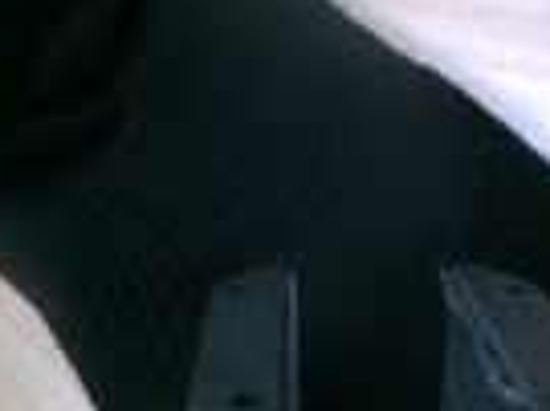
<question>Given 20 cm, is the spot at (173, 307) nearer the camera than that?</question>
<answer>yes</answer>
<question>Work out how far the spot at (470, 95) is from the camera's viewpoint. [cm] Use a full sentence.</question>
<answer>From where the picture was taken, the spot at (470, 95) is about 12.5 cm away.</answer>
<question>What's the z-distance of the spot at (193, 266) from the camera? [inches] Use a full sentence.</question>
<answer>The z-distance from the camera to the spot at (193, 266) is 5.3 in.</answer>
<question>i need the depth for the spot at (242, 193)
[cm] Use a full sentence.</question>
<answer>The camera sees the spot at (242, 193) at a depth of 13.5 cm.</answer>
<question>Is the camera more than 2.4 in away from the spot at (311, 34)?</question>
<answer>yes</answer>
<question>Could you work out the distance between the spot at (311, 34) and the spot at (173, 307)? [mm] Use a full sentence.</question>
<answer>The segment joining the spot at (311, 34) and the spot at (173, 307) has a length of 49 mm.</answer>
